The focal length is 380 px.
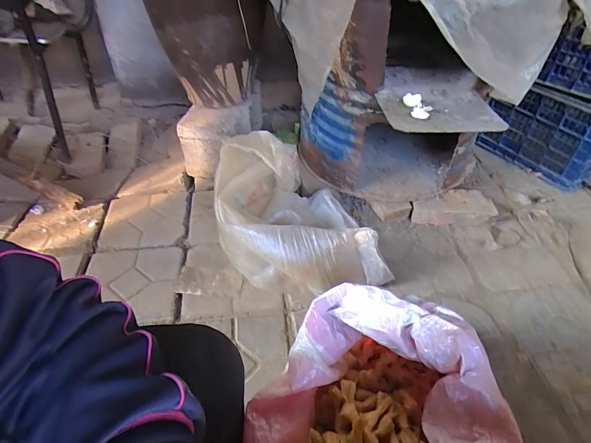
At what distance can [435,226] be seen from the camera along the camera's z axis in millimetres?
1092

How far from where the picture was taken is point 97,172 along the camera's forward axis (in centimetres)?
130.5

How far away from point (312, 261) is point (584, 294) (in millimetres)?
685

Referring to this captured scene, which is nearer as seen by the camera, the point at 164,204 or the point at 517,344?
the point at 517,344

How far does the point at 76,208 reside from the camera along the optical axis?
111.6 centimetres

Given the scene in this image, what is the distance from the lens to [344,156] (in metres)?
1.06

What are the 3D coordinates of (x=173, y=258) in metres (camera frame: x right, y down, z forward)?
(-0.327, 0.098, 1.005)

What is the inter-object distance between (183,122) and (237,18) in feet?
1.05

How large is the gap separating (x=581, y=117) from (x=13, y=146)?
1.85m

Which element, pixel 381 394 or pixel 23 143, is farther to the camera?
pixel 23 143

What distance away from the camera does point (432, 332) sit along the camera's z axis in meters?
0.51

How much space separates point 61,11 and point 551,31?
4.036 feet

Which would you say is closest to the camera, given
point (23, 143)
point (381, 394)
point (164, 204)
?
point (381, 394)

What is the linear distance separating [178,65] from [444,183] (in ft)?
2.77

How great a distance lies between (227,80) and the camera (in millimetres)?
1111

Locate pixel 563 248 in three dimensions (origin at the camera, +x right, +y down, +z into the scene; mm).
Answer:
(721, 73, 1013)

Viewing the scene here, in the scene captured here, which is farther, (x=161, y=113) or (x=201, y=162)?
(x=161, y=113)

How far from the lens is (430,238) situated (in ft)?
3.52

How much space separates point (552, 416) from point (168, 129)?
1439 millimetres

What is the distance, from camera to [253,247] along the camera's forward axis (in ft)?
2.83

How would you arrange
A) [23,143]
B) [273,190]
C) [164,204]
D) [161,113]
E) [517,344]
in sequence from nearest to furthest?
[517,344], [273,190], [164,204], [23,143], [161,113]

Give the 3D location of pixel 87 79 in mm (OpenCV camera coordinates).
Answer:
(-837, -573, 1516)

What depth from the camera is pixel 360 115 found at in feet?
3.07
